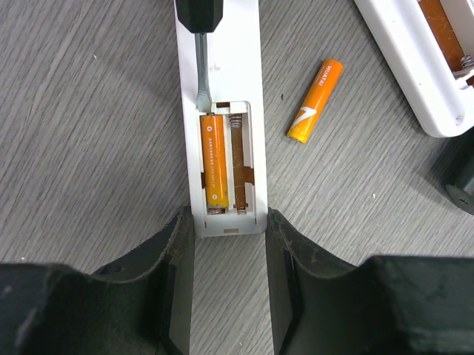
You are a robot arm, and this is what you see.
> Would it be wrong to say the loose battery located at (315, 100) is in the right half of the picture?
no
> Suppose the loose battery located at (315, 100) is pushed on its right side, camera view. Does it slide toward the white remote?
yes
